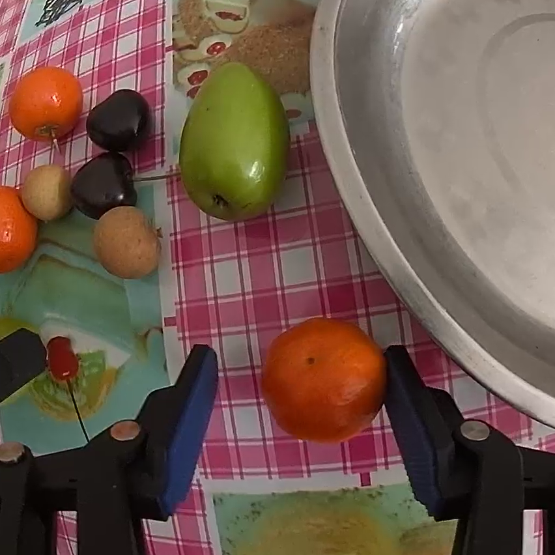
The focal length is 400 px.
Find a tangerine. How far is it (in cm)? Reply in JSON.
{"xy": [324, 376], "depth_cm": 9.8}
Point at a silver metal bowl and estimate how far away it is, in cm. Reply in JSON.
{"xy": [552, 141], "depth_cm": 12.5}
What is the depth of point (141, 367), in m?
0.14
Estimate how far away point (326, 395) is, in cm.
9.7
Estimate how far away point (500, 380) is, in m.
0.09
